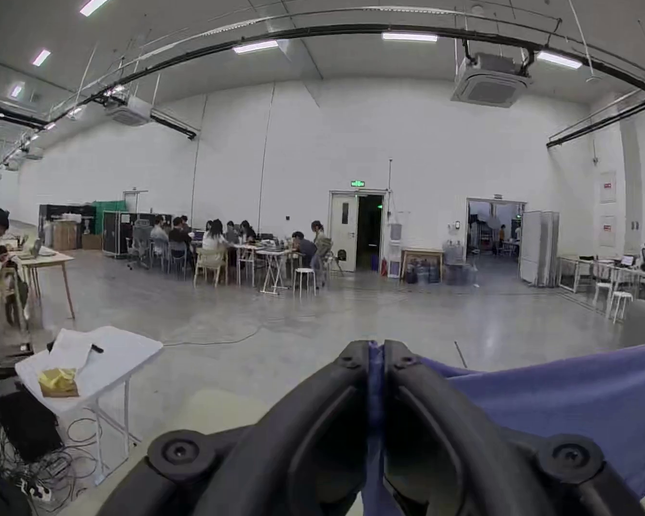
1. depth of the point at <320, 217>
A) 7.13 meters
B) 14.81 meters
A
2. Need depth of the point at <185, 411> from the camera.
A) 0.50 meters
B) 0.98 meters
B
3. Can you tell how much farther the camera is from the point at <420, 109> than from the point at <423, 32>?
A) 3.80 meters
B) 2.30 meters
A
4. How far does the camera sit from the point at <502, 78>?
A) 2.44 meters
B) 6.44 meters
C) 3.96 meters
A
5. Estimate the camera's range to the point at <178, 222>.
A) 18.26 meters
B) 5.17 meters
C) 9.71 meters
B
